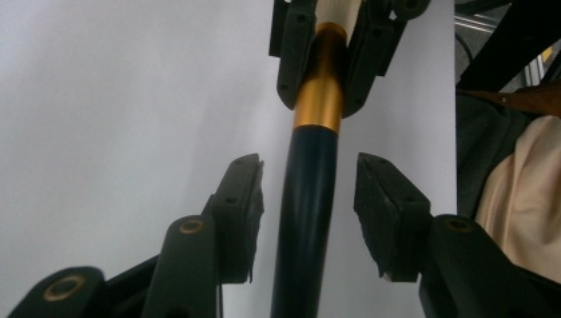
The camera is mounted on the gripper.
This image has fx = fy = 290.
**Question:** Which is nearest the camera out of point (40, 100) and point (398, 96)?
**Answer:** point (40, 100)

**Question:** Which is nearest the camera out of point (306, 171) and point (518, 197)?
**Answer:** point (306, 171)

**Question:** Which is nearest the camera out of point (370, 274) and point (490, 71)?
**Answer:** point (370, 274)

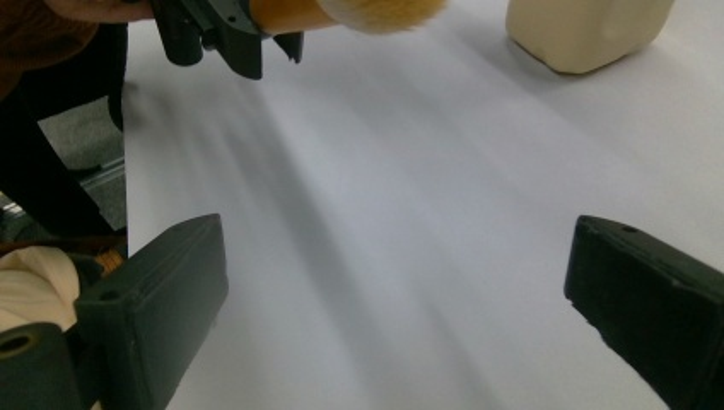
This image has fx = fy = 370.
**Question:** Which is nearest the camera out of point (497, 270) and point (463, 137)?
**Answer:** point (497, 270)

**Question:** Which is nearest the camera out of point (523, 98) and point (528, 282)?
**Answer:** point (528, 282)

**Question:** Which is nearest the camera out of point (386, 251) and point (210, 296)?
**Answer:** point (210, 296)

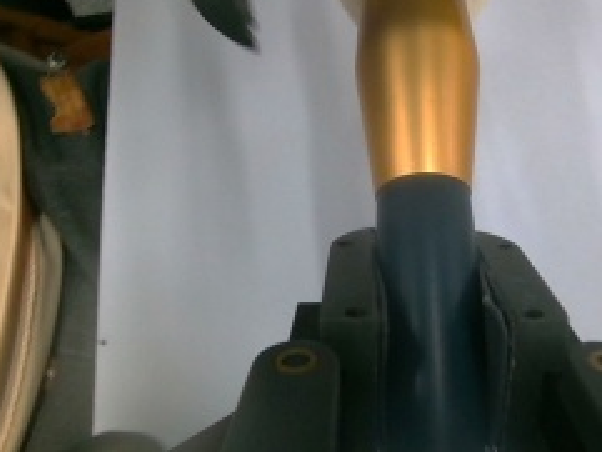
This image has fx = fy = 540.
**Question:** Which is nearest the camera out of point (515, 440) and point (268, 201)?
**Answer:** point (515, 440)

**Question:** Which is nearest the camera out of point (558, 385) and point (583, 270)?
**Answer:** point (558, 385)

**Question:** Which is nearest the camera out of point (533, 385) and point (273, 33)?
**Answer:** point (533, 385)

